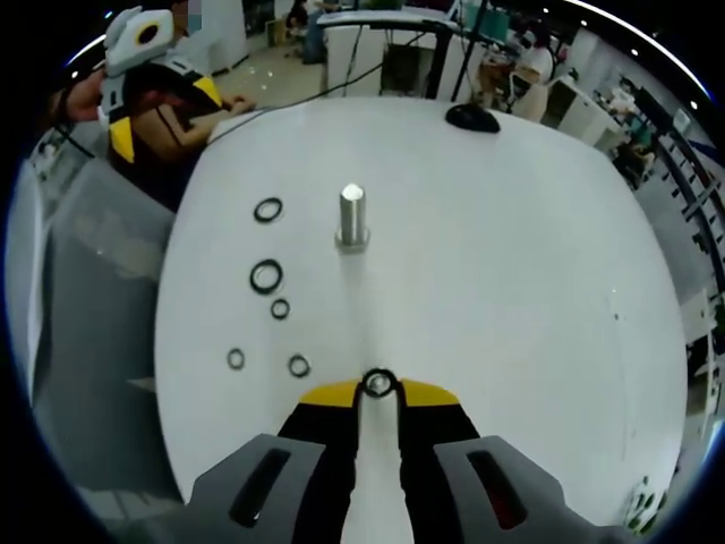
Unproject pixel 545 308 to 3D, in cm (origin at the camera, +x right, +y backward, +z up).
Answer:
(19.1, -21.0, -3.5)

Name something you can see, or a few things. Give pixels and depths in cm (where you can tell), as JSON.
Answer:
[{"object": "small bolt", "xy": [380, 384]}, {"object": "large upright bolt", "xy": [352, 217], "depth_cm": 18.4}]

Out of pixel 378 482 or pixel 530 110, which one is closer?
pixel 378 482

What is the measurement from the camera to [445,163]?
11.32 inches

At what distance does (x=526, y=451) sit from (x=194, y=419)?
0.32 m

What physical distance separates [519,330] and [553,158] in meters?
0.41

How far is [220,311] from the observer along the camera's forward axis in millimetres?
192

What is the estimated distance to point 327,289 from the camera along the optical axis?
20.7cm

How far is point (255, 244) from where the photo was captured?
0.22m

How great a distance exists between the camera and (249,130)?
12.17 inches

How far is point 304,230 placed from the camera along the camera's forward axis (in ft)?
0.76

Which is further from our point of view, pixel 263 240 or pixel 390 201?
pixel 390 201

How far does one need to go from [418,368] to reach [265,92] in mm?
2982

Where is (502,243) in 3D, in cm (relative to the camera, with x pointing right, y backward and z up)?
(14.8, -24.0, 3.8)

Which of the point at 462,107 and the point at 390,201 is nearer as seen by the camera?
the point at 390,201

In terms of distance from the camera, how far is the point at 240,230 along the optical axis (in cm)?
22.9

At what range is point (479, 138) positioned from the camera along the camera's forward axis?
1.078 ft

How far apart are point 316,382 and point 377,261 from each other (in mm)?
119
